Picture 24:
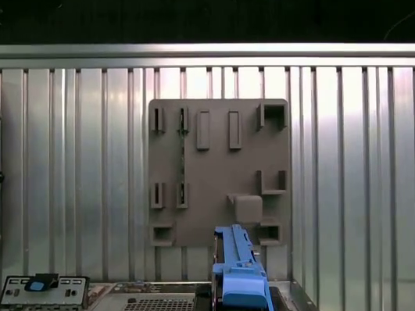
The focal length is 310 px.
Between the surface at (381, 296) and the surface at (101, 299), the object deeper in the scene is the surface at (381, 296).
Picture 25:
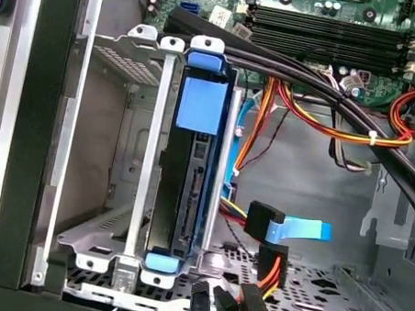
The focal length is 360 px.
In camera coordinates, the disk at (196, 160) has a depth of 0.190m.
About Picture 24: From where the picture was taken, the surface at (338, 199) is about 0.459m away.
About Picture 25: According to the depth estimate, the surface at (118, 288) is 0.181m from the camera.
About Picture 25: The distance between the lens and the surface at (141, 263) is 0.188m.
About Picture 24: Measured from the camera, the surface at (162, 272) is 0.455m away.
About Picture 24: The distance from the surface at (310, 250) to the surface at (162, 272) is 0.223m.
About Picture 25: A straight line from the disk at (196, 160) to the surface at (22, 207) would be 0.088m long.
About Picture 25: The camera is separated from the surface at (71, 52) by 0.175m.
